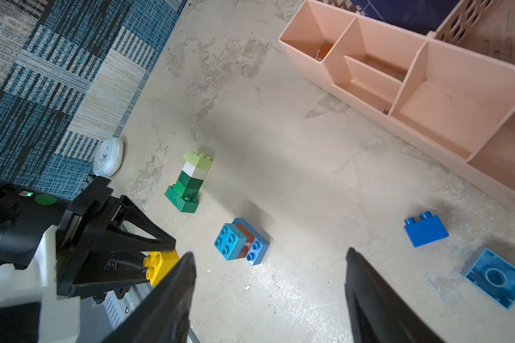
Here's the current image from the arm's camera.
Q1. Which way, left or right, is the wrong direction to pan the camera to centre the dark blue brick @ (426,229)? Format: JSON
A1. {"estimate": "left"}

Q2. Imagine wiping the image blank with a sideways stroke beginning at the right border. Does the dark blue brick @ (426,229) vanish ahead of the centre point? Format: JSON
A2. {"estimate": "yes"}

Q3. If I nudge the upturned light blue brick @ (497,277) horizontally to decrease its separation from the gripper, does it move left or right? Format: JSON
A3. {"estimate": "left"}

